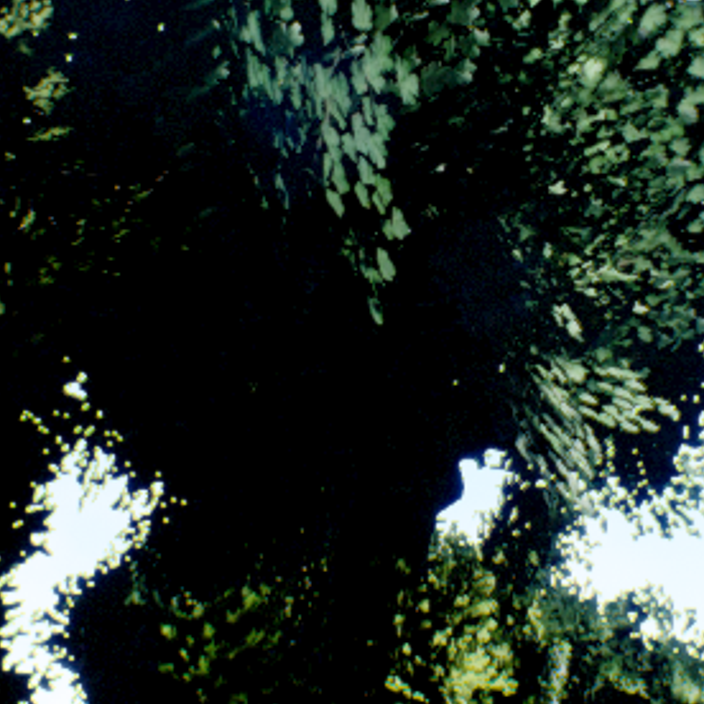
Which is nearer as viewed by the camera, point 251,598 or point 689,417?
point 689,417

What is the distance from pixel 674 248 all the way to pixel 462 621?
778 cm

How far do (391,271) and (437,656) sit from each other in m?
8.30

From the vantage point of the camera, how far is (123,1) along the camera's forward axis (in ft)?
41.2

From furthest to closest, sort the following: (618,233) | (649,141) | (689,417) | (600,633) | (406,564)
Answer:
(600,633)
(689,417)
(406,564)
(618,233)
(649,141)

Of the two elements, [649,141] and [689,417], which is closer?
[649,141]

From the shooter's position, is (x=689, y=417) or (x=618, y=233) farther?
(x=689, y=417)

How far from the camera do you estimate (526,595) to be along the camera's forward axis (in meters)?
55.8

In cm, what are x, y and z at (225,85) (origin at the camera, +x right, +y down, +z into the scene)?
(-189, -403, 1193)

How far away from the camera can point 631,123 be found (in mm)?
14121

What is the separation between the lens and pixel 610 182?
1478 cm

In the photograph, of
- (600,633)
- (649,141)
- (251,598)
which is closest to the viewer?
(649,141)

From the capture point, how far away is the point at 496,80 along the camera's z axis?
15.7 meters

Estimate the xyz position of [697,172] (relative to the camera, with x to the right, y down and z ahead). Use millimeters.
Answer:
(6622, -3439, 14782)

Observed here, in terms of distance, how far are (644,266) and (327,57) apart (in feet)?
24.6

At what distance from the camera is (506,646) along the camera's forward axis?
4980 cm

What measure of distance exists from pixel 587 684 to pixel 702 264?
166ft

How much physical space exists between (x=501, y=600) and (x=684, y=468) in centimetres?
2747

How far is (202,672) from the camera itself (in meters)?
46.3

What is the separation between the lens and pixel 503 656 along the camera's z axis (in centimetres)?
5110

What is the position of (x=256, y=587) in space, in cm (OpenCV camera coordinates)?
(-510, 1262, 4931)

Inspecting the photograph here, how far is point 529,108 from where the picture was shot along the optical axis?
15799mm

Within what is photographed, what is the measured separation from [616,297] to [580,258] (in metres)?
1.24
